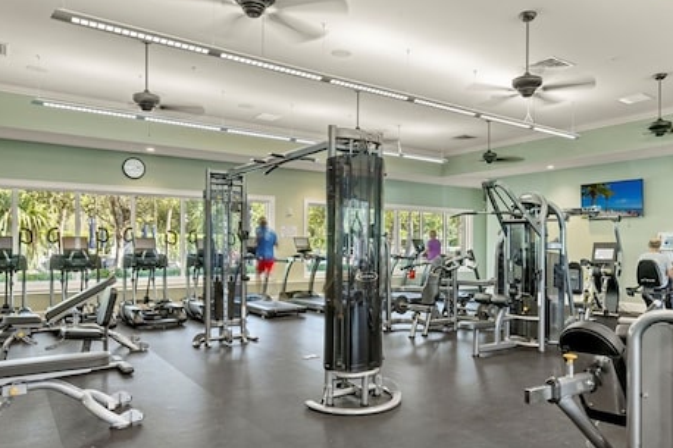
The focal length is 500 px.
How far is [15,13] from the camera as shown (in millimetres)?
5738

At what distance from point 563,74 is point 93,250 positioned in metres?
8.61

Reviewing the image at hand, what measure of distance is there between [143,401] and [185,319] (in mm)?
4399

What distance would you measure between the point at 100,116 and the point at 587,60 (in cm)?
765

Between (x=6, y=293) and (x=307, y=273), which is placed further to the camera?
(x=307, y=273)

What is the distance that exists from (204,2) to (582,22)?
405 centimetres

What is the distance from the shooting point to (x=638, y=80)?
7.34 meters

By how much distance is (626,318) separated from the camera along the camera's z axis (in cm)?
842

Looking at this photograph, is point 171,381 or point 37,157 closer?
point 171,381

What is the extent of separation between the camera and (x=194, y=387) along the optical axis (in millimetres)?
4592

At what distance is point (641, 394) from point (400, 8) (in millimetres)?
4760

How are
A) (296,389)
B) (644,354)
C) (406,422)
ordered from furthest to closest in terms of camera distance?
(296,389) → (406,422) → (644,354)

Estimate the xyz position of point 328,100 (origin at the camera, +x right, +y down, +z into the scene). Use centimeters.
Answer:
(-12, -207, 864)

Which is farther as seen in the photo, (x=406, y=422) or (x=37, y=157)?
(x=37, y=157)

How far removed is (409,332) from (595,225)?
6.29 metres

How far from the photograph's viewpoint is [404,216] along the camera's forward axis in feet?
45.8

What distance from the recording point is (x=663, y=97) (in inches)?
319

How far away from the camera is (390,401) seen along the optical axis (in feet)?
13.2

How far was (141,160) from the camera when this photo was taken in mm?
10152

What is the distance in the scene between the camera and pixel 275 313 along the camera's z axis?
896cm

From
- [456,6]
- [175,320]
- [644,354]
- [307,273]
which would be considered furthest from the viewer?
[307,273]

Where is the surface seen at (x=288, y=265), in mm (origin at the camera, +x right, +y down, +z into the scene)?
(-1039, 922, 11194)

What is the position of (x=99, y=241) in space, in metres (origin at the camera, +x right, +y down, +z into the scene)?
(-3.91, 0.31, 8.62)
